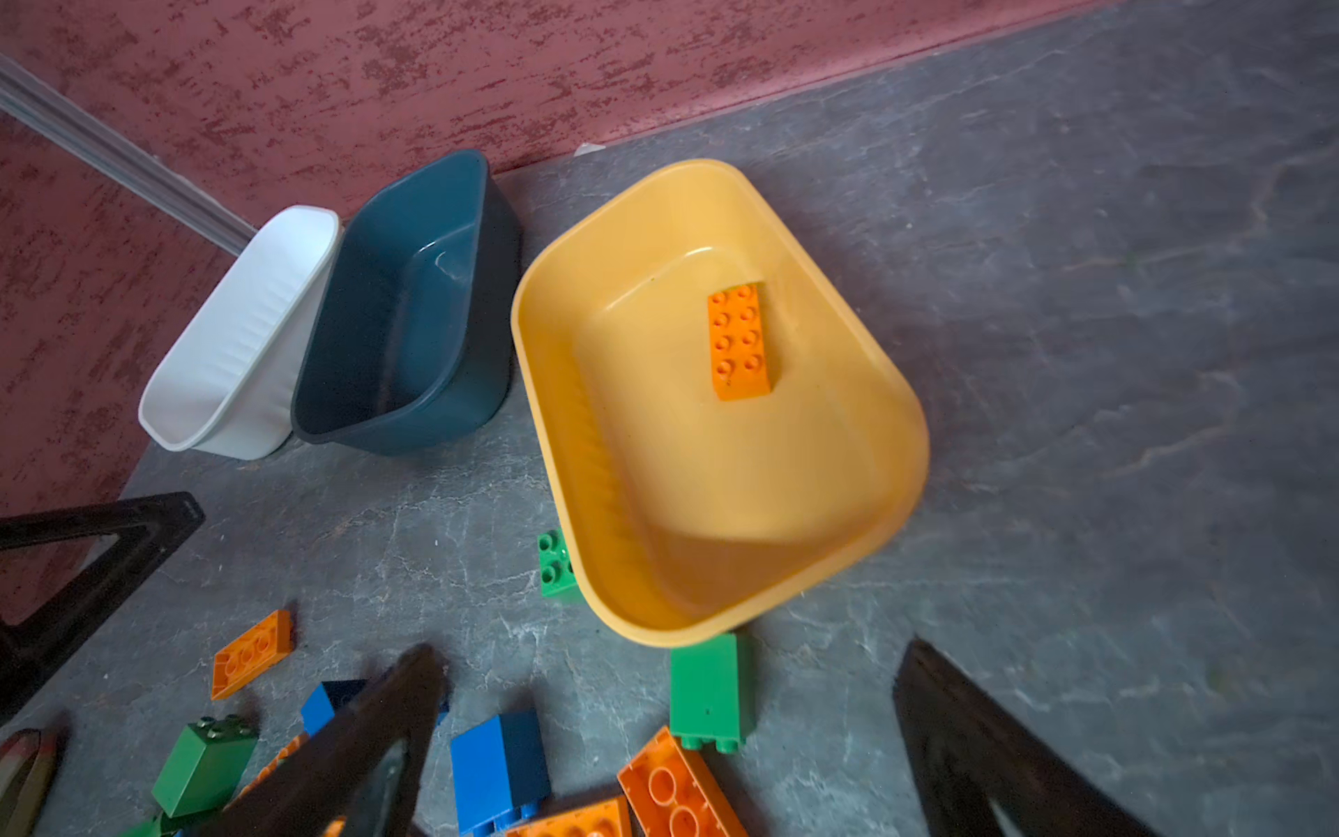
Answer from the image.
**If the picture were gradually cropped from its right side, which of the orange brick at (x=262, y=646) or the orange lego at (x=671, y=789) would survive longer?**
the orange brick

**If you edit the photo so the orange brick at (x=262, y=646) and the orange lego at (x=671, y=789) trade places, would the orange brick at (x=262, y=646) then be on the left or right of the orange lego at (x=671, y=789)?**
right

